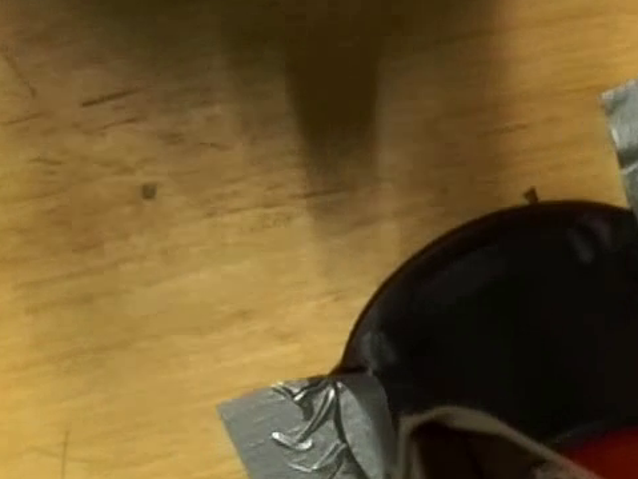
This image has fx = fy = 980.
<question>Estimate depth: pixel 332,396.</question>
<answer>The camera is 26.4 centimeters from pixel 332,396.</answer>
<question>From this vantage point, how far off is pixel 521,390?</question>
<answer>21.2 centimeters, roughly.</answer>
<question>Could you work out the distance between pixel 313,78 and pixel 168,186?</question>
<answer>The distance is about 4.2 centimeters.</answer>
<question>In this photo, does pixel 168,186 lie less than 40 centimeters from the point the shot was taken from?</question>
<answer>Yes.</answer>
<question>Say the depth of pixel 105,135.</question>
<answer>Estimated at 22.5 centimeters.</answer>
